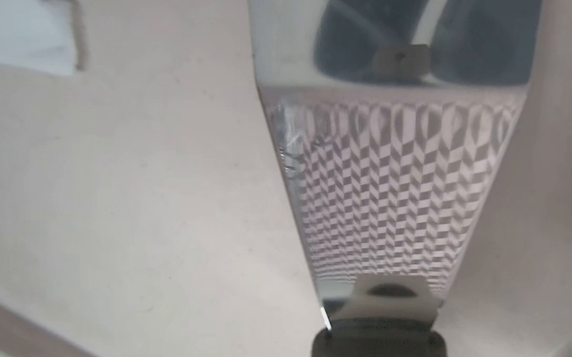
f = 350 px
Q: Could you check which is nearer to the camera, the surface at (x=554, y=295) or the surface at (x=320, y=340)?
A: The surface at (x=320, y=340)
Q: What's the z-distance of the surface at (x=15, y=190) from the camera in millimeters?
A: 135 mm
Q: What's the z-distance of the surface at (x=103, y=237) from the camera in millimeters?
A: 132 mm
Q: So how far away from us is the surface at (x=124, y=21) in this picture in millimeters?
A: 110 mm
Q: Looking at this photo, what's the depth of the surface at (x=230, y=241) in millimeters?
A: 119 mm
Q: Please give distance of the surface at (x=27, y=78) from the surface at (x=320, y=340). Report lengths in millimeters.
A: 110 mm
